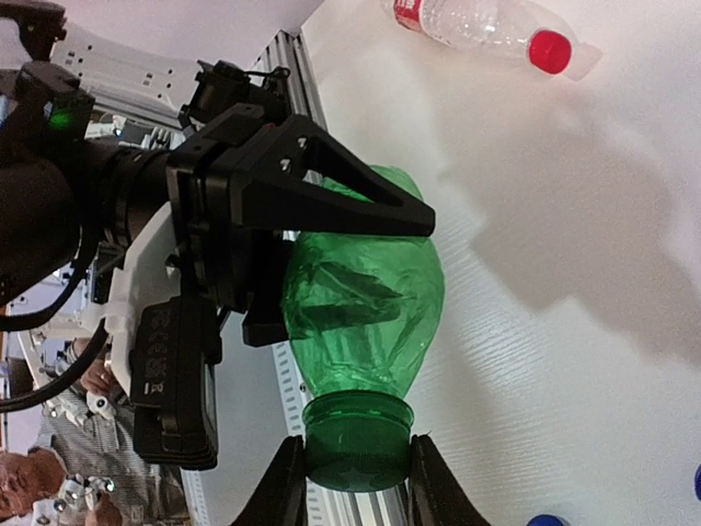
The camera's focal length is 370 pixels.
Does the gap between the lens and the spot at pixel 610,256 exceed 50 cm? Yes or no?
=> no
How far is the spot at pixel 360,320 located from the spot at pixel 399,441? Reply in plain English.
=> Taking depth into account, the spot at pixel 360,320 and the spot at pixel 399,441 are 4.2 cm apart.
Depth estimate for the spot at pixel 312,434, please. Reply in plain English.
=> The camera is separated from the spot at pixel 312,434 by 9.0 cm.
The spot at pixel 360,320 and the spot at pixel 477,378: which is further from the camera? Reply in plain English.
=> In terms of distance to the camera, between the spot at pixel 360,320 and the spot at pixel 477,378 the larger belongs to the spot at pixel 477,378.
